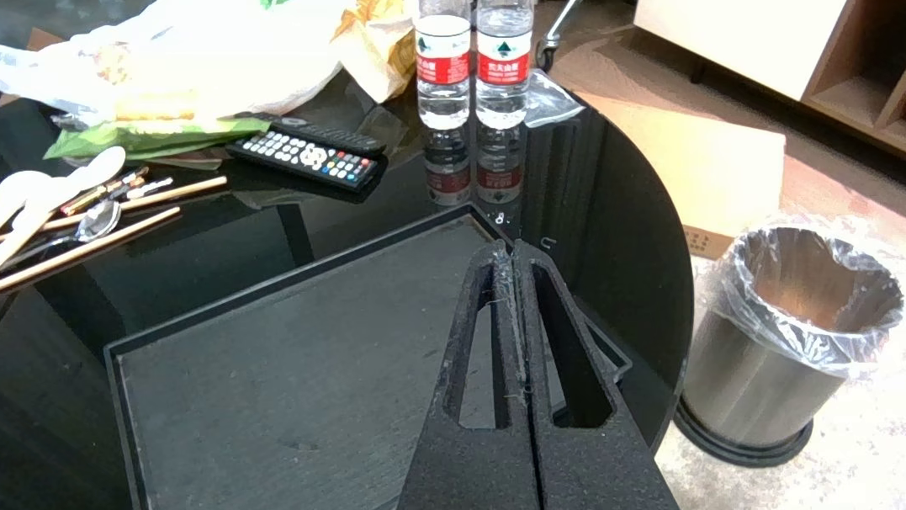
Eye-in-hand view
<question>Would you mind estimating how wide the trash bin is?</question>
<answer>approximately 20.2 cm</answer>
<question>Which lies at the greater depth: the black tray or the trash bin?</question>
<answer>the trash bin</answer>
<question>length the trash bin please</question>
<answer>approximately 35.9 cm</answer>
